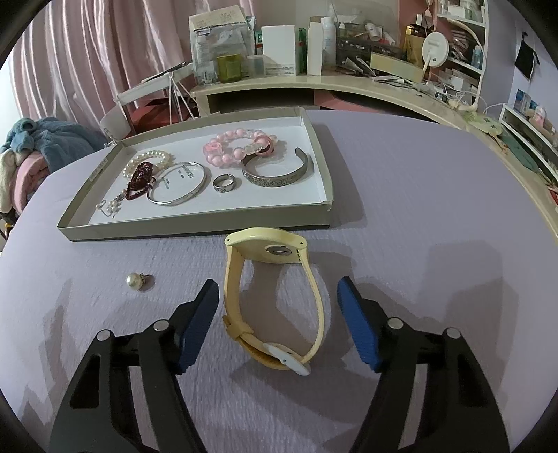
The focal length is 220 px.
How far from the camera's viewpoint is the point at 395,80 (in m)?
0.568

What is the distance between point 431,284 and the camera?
122 mm

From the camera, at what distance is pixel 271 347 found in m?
0.091

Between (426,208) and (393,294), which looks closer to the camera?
(393,294)

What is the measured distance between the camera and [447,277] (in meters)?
0.124

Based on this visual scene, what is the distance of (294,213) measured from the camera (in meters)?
0.144

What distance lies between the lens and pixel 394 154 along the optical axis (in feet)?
0.740

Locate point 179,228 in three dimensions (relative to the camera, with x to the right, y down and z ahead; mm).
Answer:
(-76, 1, 153)

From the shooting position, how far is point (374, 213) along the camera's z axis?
6.60 inches

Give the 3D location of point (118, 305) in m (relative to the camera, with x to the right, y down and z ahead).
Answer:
(-0.124, 0.061, 0.125)

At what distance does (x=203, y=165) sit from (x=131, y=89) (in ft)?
1.809

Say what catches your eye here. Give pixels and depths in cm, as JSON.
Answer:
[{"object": "shallow grey tray", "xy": [195, 226], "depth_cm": 15.2}, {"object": "cluttered curved desk", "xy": [314, 83], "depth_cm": 51.4}, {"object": "yellow watch", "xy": [275, 293], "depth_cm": 13.1}, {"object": "loose pearl earring", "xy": [134, 281], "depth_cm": 13.0}]

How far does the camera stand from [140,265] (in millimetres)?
148

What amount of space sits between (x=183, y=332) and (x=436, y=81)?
102.7 centimetres

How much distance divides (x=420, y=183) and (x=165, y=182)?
0.910ft

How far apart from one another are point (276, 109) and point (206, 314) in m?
0.264

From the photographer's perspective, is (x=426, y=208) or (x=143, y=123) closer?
(x=426, y=208)

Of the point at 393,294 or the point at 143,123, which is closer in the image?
the point at 393,294
